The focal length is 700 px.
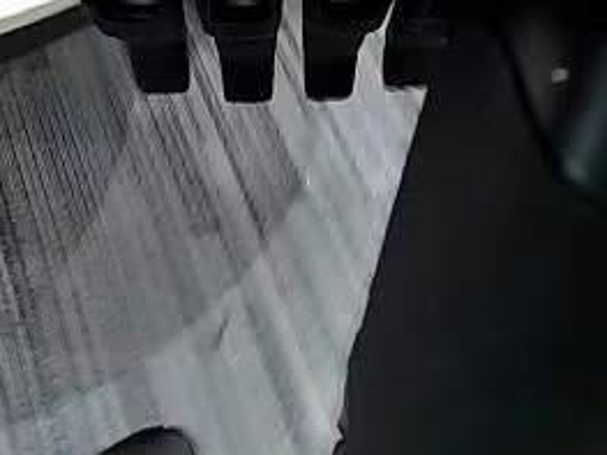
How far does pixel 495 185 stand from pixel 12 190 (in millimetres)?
678

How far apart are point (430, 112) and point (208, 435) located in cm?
60.8

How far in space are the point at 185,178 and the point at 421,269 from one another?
66.5cm

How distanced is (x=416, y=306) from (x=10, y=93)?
723 millimetres

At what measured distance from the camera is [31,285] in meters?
0.638

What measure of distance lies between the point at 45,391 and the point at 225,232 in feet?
0.713

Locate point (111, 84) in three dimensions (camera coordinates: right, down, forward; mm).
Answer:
(-202, -153, 732)

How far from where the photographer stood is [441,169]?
59 millimetres

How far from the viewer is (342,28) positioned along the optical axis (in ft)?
0.411

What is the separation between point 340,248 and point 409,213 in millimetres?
660

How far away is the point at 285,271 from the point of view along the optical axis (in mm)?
701

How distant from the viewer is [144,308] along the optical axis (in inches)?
25.82

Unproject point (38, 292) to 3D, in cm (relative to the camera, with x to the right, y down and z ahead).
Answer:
(-23.9, 5.8, 63.8)

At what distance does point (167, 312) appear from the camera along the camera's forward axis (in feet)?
2.162

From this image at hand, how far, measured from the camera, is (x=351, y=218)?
2.432ft

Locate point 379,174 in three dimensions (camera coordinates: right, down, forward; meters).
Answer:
(0.086, -0.060, 0.771)

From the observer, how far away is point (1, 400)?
60.0 centimetres

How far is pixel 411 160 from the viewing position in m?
0.066
